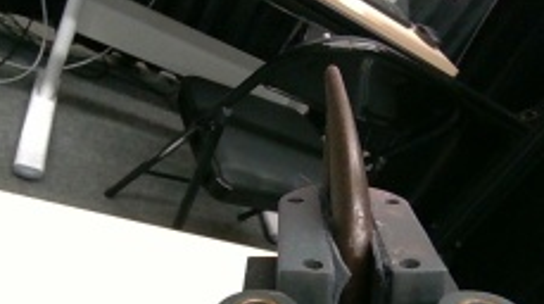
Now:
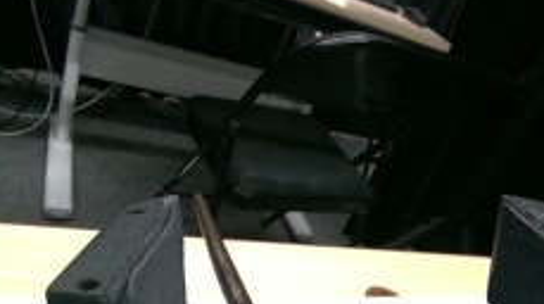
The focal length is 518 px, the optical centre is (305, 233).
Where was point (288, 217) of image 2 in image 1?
[266, 215]
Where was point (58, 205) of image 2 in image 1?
[29, 163]
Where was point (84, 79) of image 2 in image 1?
[79, 38]
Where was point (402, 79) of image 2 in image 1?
[405, 96]
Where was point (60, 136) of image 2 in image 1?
[44, 92]
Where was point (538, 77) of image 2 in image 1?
[538, 117]
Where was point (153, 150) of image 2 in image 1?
[139, 123]
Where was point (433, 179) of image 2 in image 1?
[418, 201]
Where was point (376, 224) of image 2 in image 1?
hidden
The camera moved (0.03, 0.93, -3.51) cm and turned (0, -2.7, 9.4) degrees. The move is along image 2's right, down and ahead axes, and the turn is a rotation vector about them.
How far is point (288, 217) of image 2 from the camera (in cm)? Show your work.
Same point in image 1: (266, 215)
Lens distortion: small
Corrected for the turn = (266, 215) rotated by (0, 2.7, -9.4) degrees = (288, 220)
Disparity in y = 220 - 217 = 3 px, too small to triangulate
Depth: about 166.6 cm
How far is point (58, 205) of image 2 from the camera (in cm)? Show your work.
Same point in image 1: (29, 163)
Lens distortion: small
Corrected for the turn = (29, 163) rotated by (0, 2.7, -9.4) degrees = (52, 208)
Disparity in x = 52 - 58 = -6 px, too small to triangulate
Depth: about 132.8 cm
